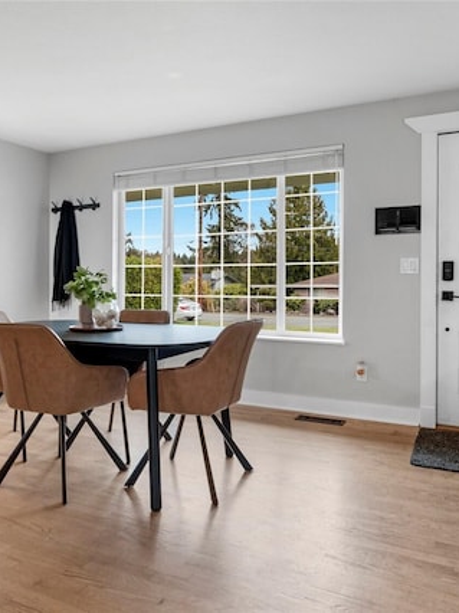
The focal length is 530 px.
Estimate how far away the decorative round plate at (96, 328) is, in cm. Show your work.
Endpoints: (68, 328), (123, 328)
Physical size ≈ 31.0 cm
Apparent size = 123 - 68 = 55 px
Depth = focal length · physical size / apparent size = 530 · 31.0 / 55 = 298.7 cm
